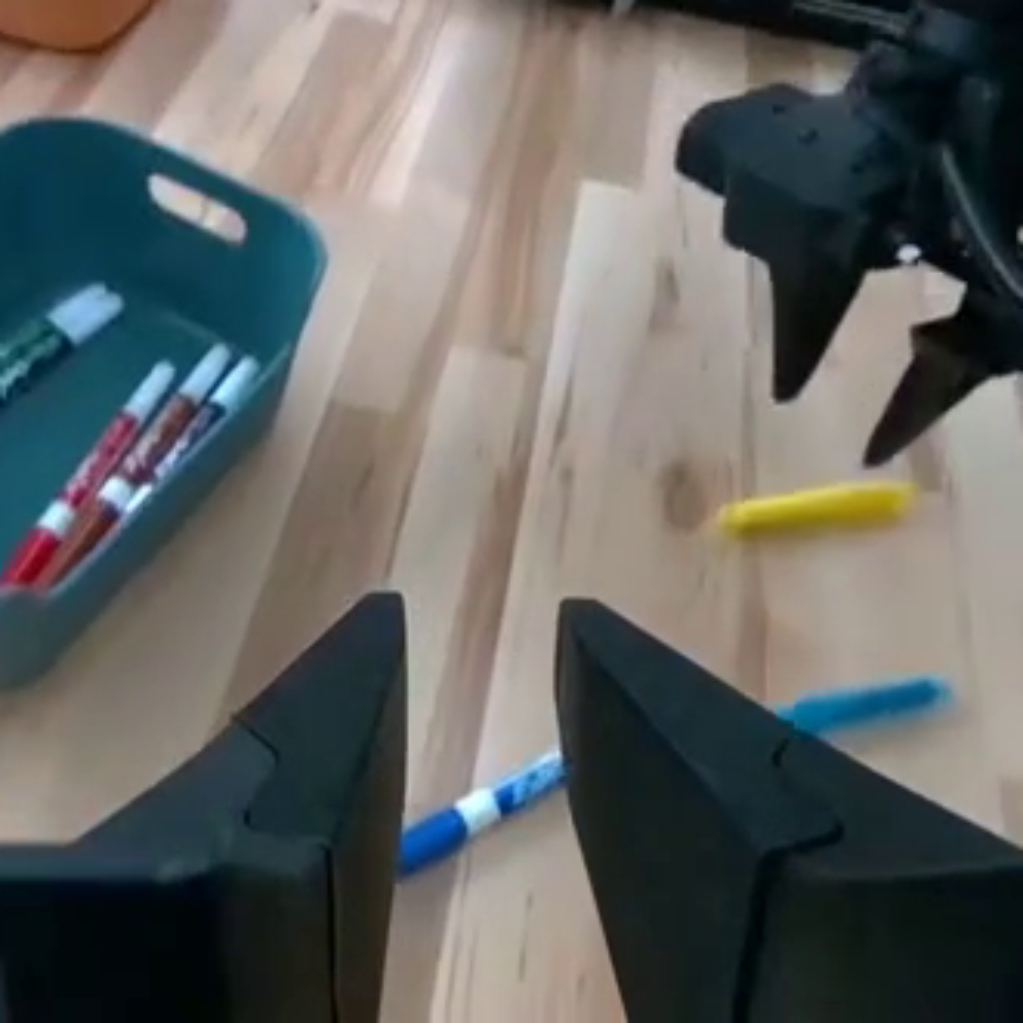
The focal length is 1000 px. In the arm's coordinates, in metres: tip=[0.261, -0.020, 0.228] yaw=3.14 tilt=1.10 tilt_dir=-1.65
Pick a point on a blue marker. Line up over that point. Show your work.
Blue marker: pixel (842, 709)
Spot straight below the gripper: below the image
Error right in the image ~ 0.174 m
Error up in the image ~ 0.117 m
Image right, in the arm's axes = (cos(yaw), sin(yaw)) = (cos(3.14), sin(3.14)) = (-1.000, 0.002)
Image up, in the arm's axes = (-sin(yaw), cos(yaw)) = (-0.002, -1.000)
Move = error right * image right + error up * image up = 0.174 * (-1.000, 0.002) + 0.117 * (-0.002, -1.000) = (-0.174, -0.117) m
New position = tip + move = (0.261, -0.020) + (-0.174, -0.117) = (0.087, -0.137) m
Distance to move = sqrt((-0.174)**2 + (-0.117)**2) = 0.210 m
Lined up before moving (within 0.02 m)? 0.210 >= 0.02, so no
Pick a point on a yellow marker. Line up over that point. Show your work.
Yellow marker: pixel (854, 502)
Spot straight below the gripper: below the image
Error right in the image ~ 0.204 m
Error up in the image ~ 0.209 m
Image right, in the arm's axes = (cos(yaw), sin(yaw)) = (cos(3.14), sin(3.14)) = (-1.000, 0.002)
Image up, in the arm's axes = (-sin(yaw), cos(yaw)) = (-0.002, -1.000)
Move = error right * image right + error up * image up = 0.204 * (-1.000, 0.002) + 0.209 * (-0.002, -1.000) = (-0.204, -0.209) m
New position = tip + move = (0.261, -0.020) + (-0.204, -0.209) = (0.057, -0.229) m
Distance to move = sqrt((-0.204)**2 + (-0.209)**2) = 0.292 m
Lined up before moving (within 0.02 m)? 0.292 >= 0.02, so no
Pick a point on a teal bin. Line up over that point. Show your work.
Teal bin: pixel (38, 220)
Spot straight below the gripper: below the image
Error right in the image ~ -0.139 m
Error up in the image ~ 0.296 m
Image right, in the arm's axes = (cos(yaw), sin(yaw)) = (cos(3.14), sin(3.14)) = (-1.000, 0.002)
Image up, in the arm's axes = (-sin(yaw), cos(yaw)) = (-0.002, -1.000)
Move = error right * image right + error up * image up = -0.139 * (-1.000, 0.002) + 0.296 * (-0.002, -1.000) = (0.138, -0.296) m
New position = tip + move = (0.261, -0.020) + (0.138, -0.296) = (0.399, -0.316) m
Distance to move = sqrt(0.138**2 + (-0.296)**2) = 0.327 m
Lined up before moving (within 0.02 m)? 0.327 >= 0.02, so no
